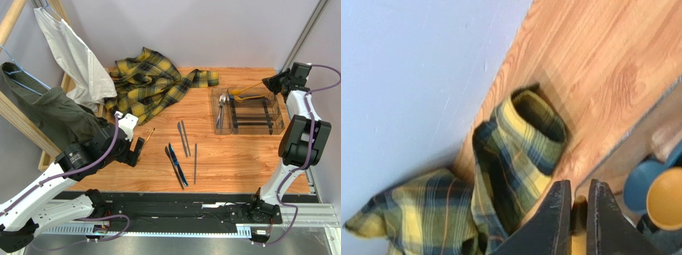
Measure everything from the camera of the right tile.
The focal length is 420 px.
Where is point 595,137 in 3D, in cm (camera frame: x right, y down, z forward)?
(7.7, 0.9, 37.6)

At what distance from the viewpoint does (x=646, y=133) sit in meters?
0.32

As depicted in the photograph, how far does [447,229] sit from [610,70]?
1.052ft

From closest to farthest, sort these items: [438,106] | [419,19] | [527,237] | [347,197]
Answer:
[527,237]
[419,19]
[438,106]
[347,197]

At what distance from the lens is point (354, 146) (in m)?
0.52

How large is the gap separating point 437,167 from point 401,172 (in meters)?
0.05

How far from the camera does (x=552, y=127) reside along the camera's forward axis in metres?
0.42

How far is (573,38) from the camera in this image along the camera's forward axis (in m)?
0.38

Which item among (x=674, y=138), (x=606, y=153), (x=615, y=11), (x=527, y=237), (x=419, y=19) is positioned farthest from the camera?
(x=419, y=19)

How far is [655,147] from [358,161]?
0.38m

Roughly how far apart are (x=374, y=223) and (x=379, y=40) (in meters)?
0.36

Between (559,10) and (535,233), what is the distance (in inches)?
12.94

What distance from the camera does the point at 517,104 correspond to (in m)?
0.43

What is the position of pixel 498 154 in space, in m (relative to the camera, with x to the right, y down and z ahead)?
(-0.013, 0.033, 0.513)

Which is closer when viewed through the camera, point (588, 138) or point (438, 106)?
point (588, 138)

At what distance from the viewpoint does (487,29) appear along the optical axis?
17.20 inches

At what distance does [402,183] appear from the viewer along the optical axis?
643 millimetres

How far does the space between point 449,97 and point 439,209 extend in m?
0.16

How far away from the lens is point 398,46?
1.341 feet

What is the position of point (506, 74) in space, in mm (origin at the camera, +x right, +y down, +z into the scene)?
(-3, -61, 487)

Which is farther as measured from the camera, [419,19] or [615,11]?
[419,19]

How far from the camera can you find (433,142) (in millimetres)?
582

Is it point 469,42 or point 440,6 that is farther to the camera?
point 469,42
